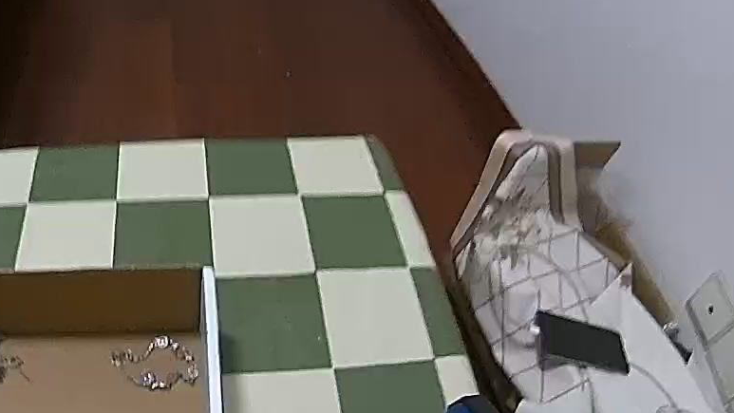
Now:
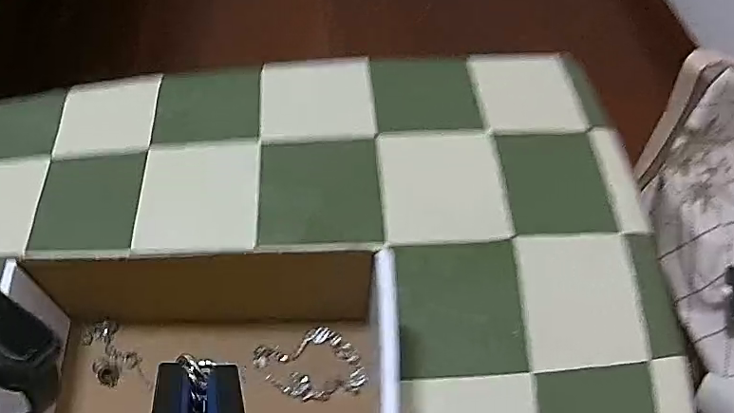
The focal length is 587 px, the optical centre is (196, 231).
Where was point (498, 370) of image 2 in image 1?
[305, 367]
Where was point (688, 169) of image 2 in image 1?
[499, 233]
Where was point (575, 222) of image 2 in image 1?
[370, 260]
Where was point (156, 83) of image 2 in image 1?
[33, 152]
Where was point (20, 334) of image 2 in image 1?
moved
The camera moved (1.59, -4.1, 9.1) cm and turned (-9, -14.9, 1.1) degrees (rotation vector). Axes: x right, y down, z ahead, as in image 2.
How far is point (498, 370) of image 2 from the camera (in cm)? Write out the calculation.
In image 1: (305, 367)
Lens distortion: too large to triangulate
Depth ≈ 26.1 cm
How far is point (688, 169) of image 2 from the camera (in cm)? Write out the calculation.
In image 1: (499, 233)
Lens distortion: too large to triangulate
Depth ≈ 50.3 cm
